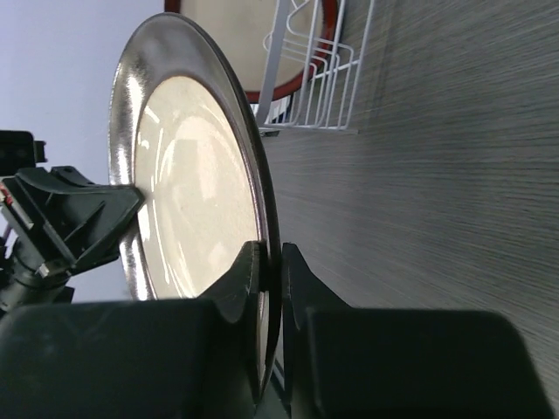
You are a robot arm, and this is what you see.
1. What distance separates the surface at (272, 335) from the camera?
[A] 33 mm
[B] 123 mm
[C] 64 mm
[B]
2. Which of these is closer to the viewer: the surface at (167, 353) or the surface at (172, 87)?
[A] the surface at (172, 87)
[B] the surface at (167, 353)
[B]
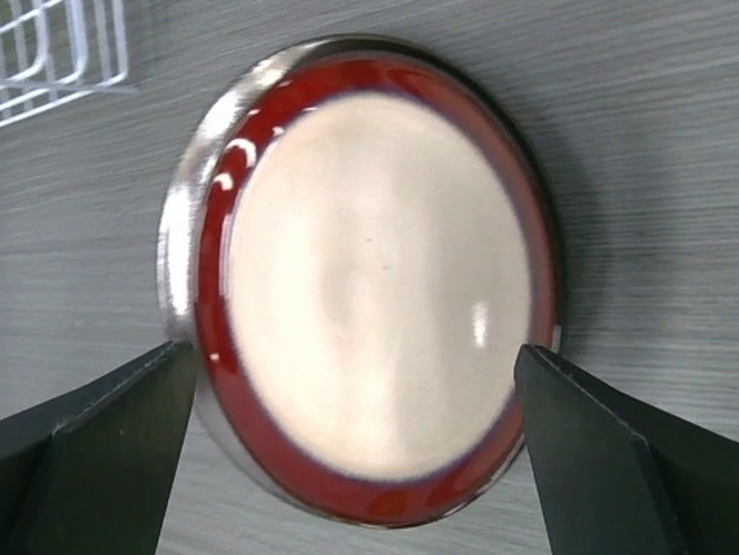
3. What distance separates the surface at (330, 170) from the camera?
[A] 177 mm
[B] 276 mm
[B]
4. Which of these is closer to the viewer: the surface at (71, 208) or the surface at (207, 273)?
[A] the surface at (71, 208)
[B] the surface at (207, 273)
[B]
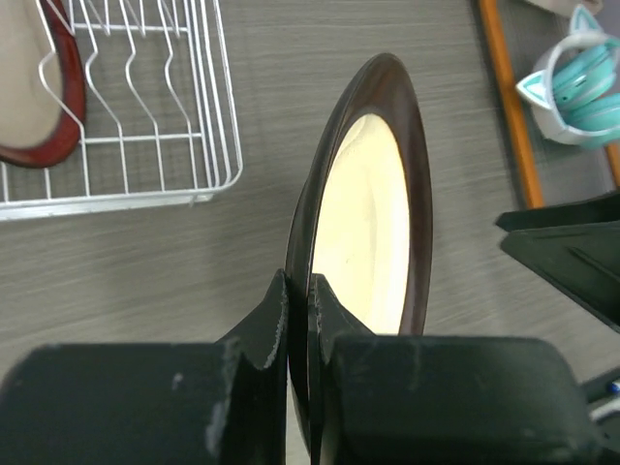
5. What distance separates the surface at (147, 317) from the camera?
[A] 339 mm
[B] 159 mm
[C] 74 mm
[A]
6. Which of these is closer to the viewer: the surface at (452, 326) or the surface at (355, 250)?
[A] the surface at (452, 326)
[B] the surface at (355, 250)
[B]
